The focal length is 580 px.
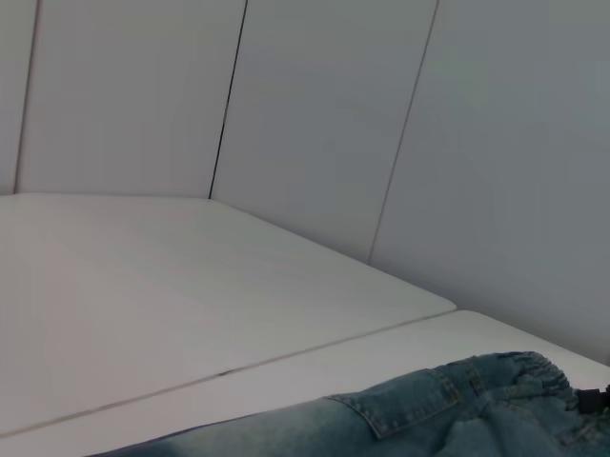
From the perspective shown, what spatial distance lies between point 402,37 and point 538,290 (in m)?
0.449

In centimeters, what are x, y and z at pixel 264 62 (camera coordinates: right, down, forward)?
(-6.4, -32.0, 109.8)

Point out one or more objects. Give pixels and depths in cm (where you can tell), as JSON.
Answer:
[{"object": "shorts", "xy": [429, 419]}, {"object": "pale wall", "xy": [315, 114], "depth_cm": 104.5}]

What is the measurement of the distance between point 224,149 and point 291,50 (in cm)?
23.7

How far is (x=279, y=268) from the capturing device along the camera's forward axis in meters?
0.829

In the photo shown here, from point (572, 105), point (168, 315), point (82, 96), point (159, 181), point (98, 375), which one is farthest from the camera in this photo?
point (159, 181)

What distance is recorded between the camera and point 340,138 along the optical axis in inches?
40.07

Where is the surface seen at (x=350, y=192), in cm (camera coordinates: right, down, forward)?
(9.0, -6.9, 101.4)

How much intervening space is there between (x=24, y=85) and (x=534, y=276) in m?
0.798

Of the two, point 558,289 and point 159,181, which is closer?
point 558,289

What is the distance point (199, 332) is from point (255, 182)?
0.598 meters

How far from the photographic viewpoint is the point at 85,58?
91.9cm

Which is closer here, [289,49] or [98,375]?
[98,375]

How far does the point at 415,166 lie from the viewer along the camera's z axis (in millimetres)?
944

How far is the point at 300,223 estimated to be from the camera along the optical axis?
1.078m

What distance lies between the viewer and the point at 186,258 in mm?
779

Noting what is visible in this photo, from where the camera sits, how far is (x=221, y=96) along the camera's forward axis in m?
1.137

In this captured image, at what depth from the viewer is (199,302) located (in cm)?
63.8
